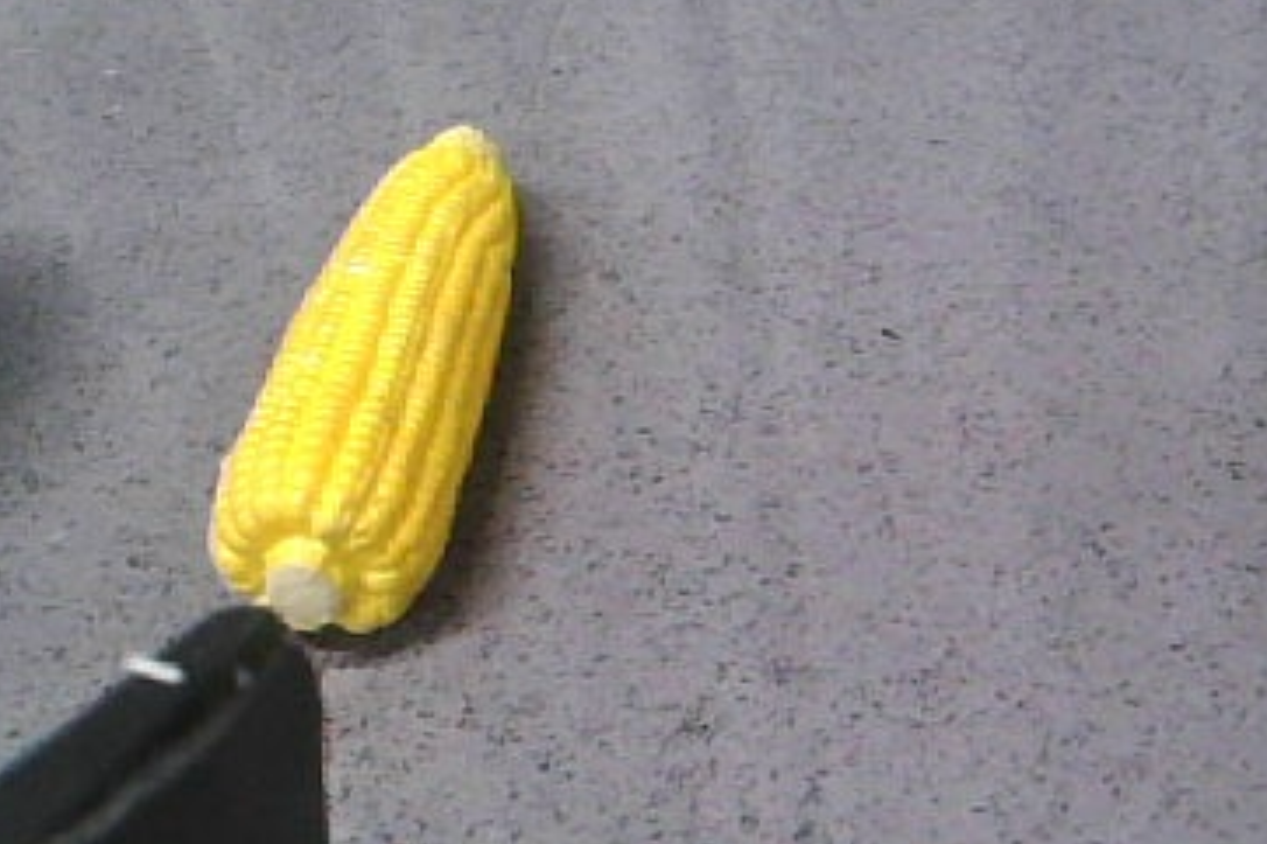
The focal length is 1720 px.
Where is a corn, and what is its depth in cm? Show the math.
Location: (351, 453)
Opposite edges: (287, 330), (479, 424)
Apparent size = √((479 - 287)² + (424 - 330)²) = 214 px
Actual size ≈ 4.9 cm
Distance = focal length × actual size / apparent size = 1720 × 4.9 / 214 = 39.4 cm
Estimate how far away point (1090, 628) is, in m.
0.376
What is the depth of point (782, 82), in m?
0.578
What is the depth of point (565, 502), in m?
0.419
